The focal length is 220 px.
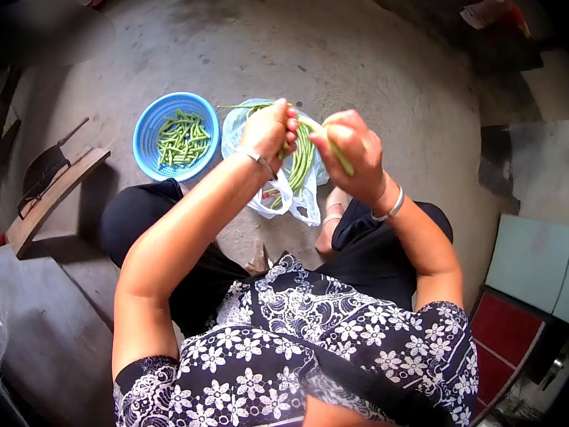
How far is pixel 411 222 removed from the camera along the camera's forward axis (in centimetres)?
26.3

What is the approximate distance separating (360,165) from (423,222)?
0.480 ft

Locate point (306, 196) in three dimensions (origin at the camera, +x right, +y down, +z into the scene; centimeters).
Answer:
(6.6, -5.0, 66.1)

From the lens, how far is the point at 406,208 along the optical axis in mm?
263

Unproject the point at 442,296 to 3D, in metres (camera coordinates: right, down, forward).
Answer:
(0.235, 0.123, 0.244)

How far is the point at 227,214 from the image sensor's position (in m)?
0.24

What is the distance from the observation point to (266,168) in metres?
0.24

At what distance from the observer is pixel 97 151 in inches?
20.66

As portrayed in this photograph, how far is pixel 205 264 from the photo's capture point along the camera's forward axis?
2.913ft

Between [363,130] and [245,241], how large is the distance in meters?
0.57

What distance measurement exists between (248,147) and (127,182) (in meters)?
0.62

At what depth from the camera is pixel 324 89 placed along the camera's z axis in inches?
27.63

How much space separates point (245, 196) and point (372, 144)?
0.15 m

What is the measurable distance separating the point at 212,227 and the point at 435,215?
38.9 cm

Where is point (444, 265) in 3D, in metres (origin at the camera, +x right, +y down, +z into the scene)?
(0.244, 0.080, 0.259)

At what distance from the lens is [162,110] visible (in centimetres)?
56.0

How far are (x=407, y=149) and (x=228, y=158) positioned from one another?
33.78 inches

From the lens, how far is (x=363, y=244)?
1.308 feet
